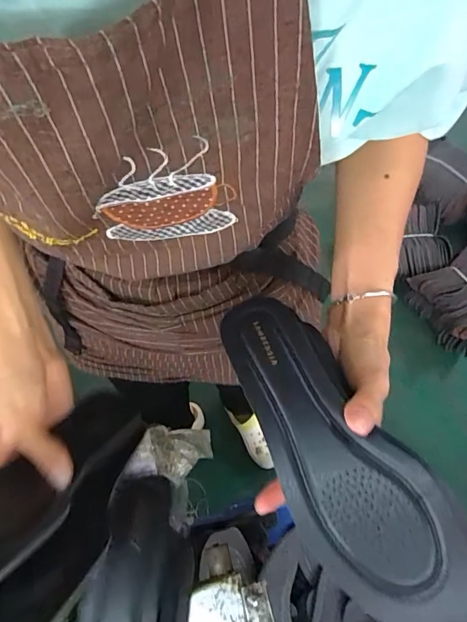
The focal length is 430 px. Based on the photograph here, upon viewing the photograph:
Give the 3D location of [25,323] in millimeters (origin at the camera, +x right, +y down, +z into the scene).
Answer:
(-165, 10, 351)

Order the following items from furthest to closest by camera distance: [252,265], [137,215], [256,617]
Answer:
[252,265]
[256,617]
[137,215]

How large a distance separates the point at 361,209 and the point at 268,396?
165mm

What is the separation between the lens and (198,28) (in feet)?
0.585

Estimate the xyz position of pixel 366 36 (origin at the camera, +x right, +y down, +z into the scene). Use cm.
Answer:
(6.0, -12.3, 19.9)

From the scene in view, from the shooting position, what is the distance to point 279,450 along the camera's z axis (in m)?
0.255

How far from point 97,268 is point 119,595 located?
0.246 meters

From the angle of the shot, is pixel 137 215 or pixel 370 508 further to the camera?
pixel 137 215

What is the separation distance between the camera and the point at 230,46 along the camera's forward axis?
0.187m

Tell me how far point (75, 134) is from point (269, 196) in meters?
0.120

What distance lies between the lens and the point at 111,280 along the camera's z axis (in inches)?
16.12

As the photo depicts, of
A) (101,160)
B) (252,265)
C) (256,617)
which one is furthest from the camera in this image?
(252,265)

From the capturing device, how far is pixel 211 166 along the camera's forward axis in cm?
24.2

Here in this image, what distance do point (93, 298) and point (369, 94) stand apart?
1.024ft

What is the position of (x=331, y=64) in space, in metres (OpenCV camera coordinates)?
(0.047, -0.116, 0.209)

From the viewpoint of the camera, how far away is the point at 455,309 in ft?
4.144

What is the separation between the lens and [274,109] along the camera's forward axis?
0.209m

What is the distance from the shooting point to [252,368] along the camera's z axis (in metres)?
0.283

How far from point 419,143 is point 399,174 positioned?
28 mm

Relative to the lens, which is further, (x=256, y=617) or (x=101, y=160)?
(x=256, y=617)

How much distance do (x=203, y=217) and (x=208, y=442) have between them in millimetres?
482

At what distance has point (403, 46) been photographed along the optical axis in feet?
0.661

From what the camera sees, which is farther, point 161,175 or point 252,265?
point 252,265
